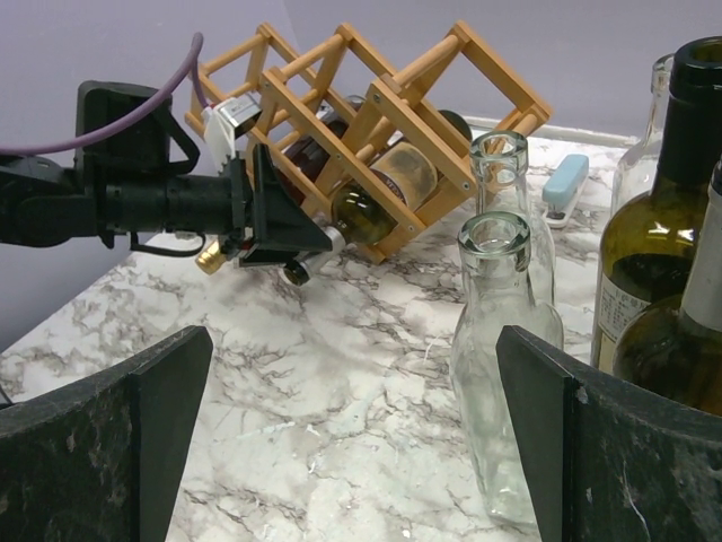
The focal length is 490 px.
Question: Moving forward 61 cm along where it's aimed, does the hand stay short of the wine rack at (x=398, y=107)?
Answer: no

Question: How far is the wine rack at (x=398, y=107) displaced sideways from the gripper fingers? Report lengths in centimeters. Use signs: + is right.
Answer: +2.7

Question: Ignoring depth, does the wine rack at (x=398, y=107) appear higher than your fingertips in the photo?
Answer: yes

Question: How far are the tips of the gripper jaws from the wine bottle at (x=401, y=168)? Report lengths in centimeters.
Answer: 41.6

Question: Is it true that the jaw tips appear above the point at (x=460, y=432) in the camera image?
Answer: yes

